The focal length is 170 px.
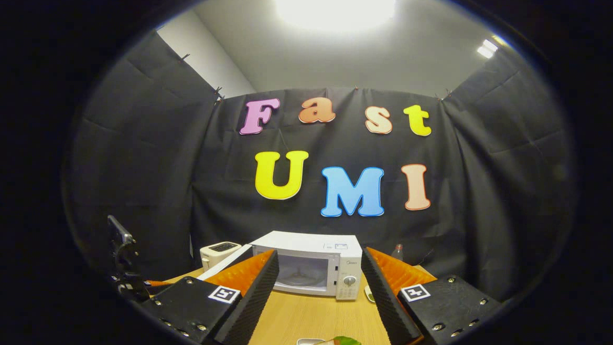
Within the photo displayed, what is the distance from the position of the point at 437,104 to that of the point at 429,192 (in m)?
0.834

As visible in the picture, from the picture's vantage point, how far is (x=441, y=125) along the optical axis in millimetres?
878

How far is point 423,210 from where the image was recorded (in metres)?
0.765

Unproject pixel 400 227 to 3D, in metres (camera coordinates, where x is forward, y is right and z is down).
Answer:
(0.767, 0.508, 0.337)

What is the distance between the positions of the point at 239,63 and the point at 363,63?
182.1 cm

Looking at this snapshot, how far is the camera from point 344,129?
0.982 metres

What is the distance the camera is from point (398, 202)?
2.660 feet

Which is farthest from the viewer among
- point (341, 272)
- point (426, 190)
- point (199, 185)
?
point (199, 185)

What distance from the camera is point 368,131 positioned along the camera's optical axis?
95.9cm

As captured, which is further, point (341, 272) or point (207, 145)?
point (207, 145)

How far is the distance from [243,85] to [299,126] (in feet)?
6.644

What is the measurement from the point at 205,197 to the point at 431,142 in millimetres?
1547

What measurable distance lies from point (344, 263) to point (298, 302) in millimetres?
240

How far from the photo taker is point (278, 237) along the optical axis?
0.687m

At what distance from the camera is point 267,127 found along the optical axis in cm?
106.3

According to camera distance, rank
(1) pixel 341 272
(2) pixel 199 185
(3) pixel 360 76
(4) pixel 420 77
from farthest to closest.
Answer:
(3) pixel 360 76 > (4) pixel 420 77 > (2) pixel 199 185 > (1) pixel 341 272

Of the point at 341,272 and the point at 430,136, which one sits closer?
the point at 341,272

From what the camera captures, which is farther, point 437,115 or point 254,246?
point 437,115

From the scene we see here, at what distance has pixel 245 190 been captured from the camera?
947mm

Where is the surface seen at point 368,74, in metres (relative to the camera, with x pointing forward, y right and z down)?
(1.918, 0.845, -1.617)

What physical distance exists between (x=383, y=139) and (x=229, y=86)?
90.73 inches

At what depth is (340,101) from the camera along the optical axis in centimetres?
106.1

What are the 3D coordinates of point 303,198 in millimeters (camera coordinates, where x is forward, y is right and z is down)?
(893, -18, 160)
